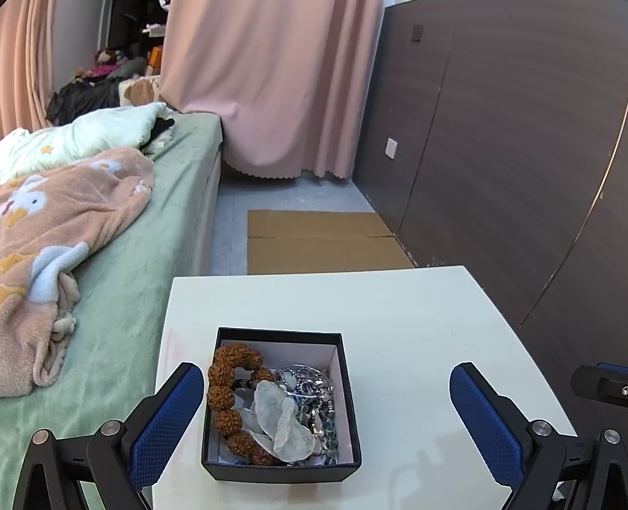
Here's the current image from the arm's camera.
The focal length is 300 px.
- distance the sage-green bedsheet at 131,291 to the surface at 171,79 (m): 1.387
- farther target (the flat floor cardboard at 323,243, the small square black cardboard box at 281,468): flat floor cardboard
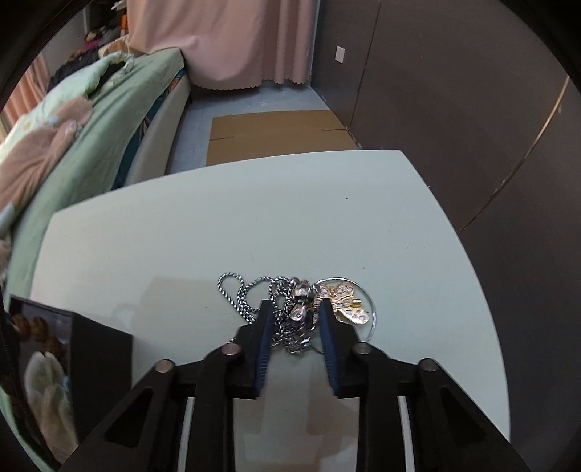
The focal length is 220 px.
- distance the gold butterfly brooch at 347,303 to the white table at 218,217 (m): 0.111
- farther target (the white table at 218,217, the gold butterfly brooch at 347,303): white table
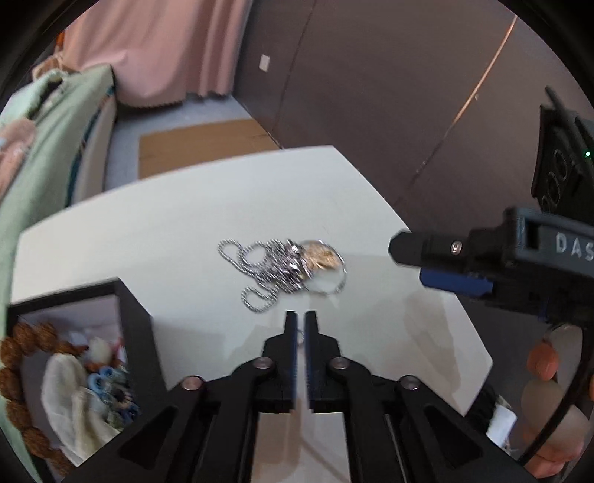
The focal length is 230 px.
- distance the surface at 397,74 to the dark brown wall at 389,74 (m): 0.026
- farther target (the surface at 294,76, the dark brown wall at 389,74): surface at 294,76
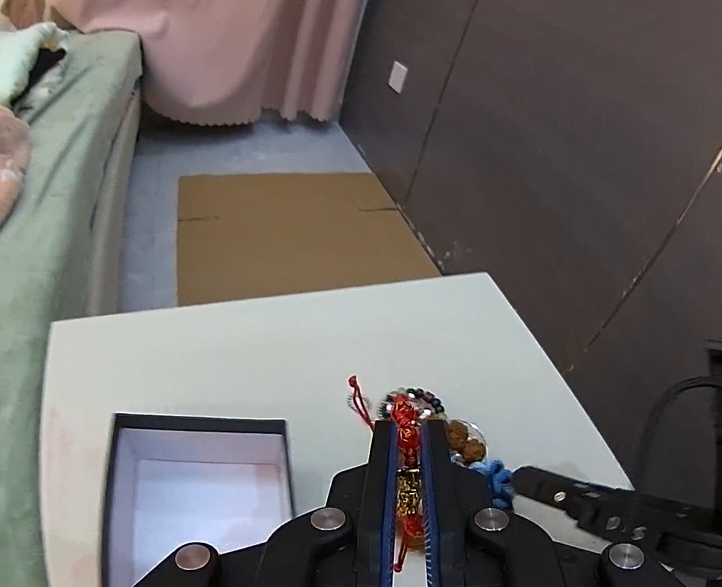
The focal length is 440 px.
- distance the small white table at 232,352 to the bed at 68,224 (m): 0.300
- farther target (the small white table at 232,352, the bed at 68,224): bed
